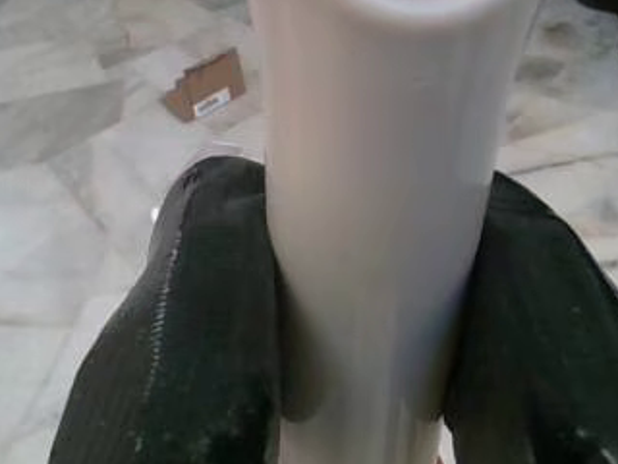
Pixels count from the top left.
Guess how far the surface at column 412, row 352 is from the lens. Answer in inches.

3.1 inches.

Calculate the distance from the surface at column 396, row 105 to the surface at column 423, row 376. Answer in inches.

1.3 inches.

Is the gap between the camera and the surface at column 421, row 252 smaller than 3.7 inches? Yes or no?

Yes.

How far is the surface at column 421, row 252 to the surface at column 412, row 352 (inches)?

0.5 inches.

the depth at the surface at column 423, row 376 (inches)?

3.2 inches.

